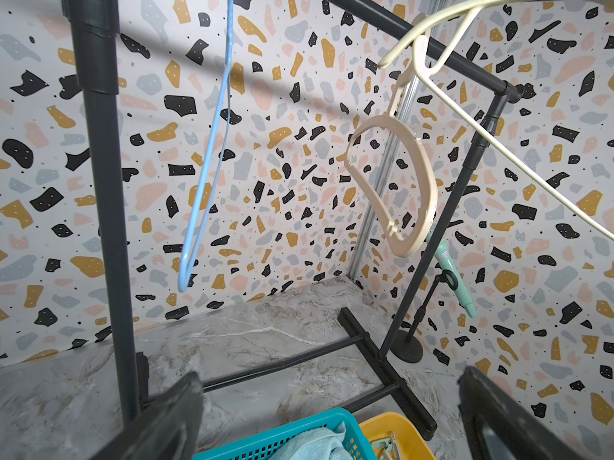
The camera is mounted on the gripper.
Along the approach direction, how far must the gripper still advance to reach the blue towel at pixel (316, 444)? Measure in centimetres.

roughly 18.3 cm

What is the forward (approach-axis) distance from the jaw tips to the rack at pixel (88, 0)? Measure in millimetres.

roughly 177 mm

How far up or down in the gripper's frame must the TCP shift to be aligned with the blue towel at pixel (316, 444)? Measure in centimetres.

40.6 cm down

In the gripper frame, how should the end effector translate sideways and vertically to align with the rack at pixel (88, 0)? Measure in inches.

6.7 in left, 5.5 in up

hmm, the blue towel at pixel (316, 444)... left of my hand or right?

left

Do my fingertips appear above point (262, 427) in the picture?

yes

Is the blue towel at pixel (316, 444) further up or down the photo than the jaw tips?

down

